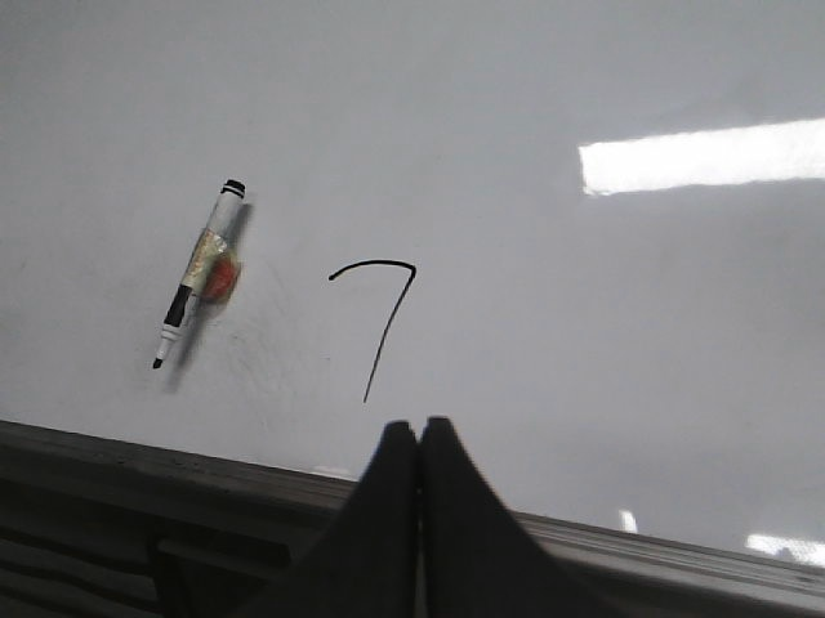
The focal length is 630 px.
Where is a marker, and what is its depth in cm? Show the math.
Pixel: (213, 245)
Edges: (155, 368), (241, 184)
Span in the image = √((241 − 155)² + (368 − 184)²) = 203 px
Physical span ≈ 13.6 cm
Distance from the camera = focal length × physical span ÷ span in the image = 630 × 13.6 ÷ 203 = 42.2 cm
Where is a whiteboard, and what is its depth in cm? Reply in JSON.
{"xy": [616, 348], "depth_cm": 32.1}
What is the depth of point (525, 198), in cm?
36.8
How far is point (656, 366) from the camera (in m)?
0.311
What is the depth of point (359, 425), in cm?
36.5
